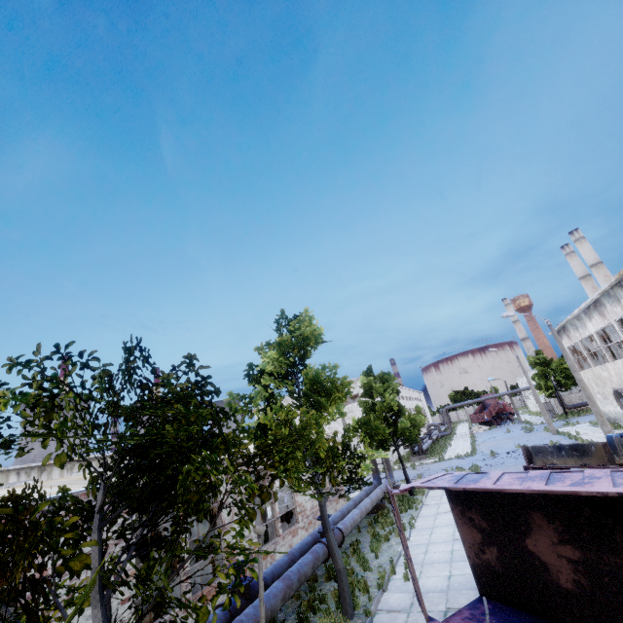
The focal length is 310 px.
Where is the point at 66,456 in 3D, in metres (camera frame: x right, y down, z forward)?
(-3.46, 2.04, 4.41)

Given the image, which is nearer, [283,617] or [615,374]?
[283,617]

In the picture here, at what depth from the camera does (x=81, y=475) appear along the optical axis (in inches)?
516

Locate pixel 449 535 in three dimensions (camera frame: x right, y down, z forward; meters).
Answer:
(5.86, 9.54, 13.25)

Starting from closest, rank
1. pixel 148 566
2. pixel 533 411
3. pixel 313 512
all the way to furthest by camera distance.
1. pixel 148 566
2. pixel 313 512
3. pixel 533 411

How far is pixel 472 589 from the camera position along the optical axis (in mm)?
9039

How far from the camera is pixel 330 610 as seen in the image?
881 cm

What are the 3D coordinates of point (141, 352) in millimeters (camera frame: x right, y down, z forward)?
(-2727, 664, 5000)

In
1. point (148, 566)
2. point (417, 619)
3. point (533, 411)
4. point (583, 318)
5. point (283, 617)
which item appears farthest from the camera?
point (533, 411)

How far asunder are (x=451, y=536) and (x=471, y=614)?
599 cm

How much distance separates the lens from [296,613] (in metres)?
9.34

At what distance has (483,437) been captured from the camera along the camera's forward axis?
1797 inches

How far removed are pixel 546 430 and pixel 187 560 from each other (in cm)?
4350

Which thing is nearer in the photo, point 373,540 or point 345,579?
point 345,579

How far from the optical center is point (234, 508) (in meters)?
12.9

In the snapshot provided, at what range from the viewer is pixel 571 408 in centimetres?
4788

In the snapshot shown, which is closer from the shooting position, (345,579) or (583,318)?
(345,579)

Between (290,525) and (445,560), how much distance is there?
939cm

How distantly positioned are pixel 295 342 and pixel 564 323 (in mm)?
31698

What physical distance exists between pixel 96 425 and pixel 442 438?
6258 centimetres

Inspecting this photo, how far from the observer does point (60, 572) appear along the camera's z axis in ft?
11.8

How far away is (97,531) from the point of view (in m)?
4.64

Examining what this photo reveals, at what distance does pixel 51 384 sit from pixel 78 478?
10.1 metres
